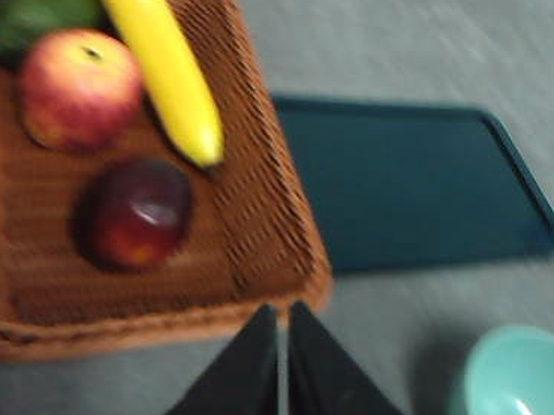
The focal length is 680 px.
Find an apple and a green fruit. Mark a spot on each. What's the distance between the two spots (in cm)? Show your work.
Apple: pixel (81, 80), depth ≈ 37.8 cm
Green fruit: pixel (38, 8), depth ≈ 41.7 cm
Offset in the image plane ≈ 6.2 cm
Depth offset = 41.7 - 37.8 = 3.9 cm
Distance = sqrt(offset in the image plane^2 + depth offset^2) = sqrt(6.2^2 + 3.9^2) = 7.3 cm
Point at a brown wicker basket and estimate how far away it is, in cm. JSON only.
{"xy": [21, 300], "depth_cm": 35.6}
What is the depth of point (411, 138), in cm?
58.2
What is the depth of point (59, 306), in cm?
36.2
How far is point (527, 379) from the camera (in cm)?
44.5
